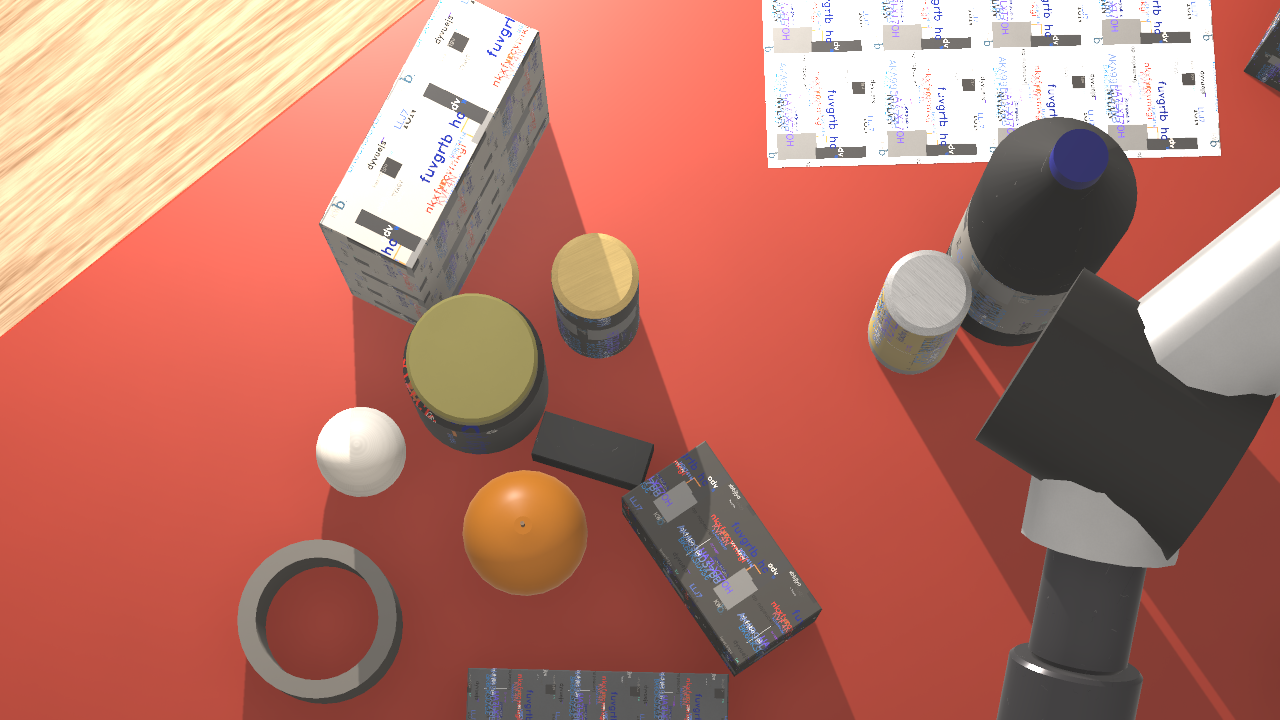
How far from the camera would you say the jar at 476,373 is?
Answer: 1.72 m
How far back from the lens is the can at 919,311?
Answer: 1.70 m
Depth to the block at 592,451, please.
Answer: 1.79 m
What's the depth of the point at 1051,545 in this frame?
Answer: 1.43 m
